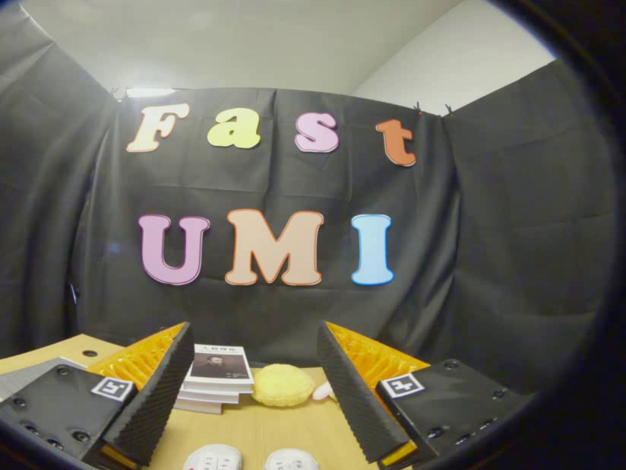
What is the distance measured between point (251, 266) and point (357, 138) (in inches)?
32.22

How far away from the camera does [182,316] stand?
34.17 inches

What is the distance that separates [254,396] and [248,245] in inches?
24.77

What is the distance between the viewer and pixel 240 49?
216.7cm

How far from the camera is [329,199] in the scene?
102.4 cm

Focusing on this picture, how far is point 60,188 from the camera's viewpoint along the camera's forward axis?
25.34 inches

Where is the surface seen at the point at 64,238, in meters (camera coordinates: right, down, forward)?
(-1.070, 0.027, 0.688)

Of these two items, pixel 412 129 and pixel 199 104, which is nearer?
pixel 199 104

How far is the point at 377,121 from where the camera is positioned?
1147 millimetres

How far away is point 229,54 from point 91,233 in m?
2.972

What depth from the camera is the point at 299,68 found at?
2690mm

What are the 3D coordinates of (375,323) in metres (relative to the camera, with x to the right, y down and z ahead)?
(0.272, 0.410, 0.948)

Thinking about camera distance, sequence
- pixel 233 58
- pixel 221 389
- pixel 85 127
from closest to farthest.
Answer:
pixel 221 389 < pixel 85 127 < pixel 233 58

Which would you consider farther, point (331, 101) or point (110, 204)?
point (331, 101)

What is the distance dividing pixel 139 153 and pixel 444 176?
1.489 metres

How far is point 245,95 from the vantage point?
106.9cm

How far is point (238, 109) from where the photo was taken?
1039mm

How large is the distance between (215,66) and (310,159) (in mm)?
2759

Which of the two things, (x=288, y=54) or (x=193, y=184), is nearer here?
(x=193, y=184)

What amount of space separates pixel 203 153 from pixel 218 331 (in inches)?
35.06

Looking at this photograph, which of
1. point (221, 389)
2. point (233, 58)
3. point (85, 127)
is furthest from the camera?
point (233, 58)

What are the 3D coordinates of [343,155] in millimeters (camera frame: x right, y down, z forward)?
(151, -404, 1070)

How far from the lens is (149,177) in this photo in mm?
912
